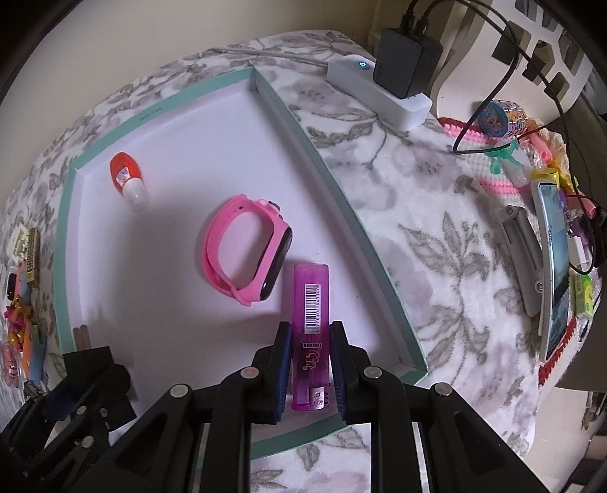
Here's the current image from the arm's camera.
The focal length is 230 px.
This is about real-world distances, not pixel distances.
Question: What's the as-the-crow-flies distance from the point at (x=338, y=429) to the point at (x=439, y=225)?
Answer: Roughly 0.155 metres

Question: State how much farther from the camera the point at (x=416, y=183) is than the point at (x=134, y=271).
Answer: Roughly 0.029 metres

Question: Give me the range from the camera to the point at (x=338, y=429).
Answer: Roughly 0.094 metres

